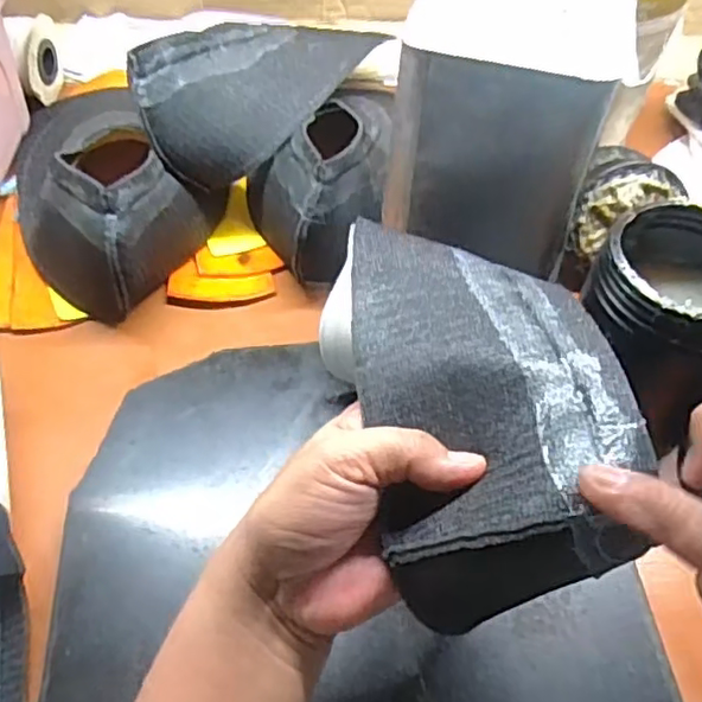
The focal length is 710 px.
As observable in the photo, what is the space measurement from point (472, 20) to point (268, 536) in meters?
0.268

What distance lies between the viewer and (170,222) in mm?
499

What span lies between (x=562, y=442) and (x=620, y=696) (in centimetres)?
18.6

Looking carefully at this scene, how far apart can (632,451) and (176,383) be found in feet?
0.976

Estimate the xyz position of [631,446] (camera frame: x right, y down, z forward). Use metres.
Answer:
(0.096, 0.033, 0.245)

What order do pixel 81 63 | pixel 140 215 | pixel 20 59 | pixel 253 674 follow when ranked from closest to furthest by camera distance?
pixel 253 674
pixel 140 215
pixel 20 59
pixel 81 63

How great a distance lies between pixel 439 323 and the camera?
296 millimetres

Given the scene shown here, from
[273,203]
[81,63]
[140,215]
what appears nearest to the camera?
[140,215]

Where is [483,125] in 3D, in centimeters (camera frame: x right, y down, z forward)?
(6.5, -11.1, 35.1)

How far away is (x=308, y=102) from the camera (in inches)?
20.60

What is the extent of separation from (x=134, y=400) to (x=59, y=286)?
0.130 meters

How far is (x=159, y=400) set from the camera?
1.461 feet

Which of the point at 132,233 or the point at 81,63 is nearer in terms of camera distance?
the point at 132,233

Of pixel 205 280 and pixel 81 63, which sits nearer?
pixel 205 280

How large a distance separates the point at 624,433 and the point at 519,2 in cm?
24.5

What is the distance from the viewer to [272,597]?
269 mm

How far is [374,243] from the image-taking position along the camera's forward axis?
0.331m

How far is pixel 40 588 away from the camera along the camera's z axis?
387 millimetres

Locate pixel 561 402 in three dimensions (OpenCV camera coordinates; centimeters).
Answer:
(7.7, 1.9, 26.0)

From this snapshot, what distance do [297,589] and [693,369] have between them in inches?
10.97

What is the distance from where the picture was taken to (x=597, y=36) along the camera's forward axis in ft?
1.142

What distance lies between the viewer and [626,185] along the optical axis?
498 mm

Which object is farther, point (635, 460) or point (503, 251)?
point (503, 251)
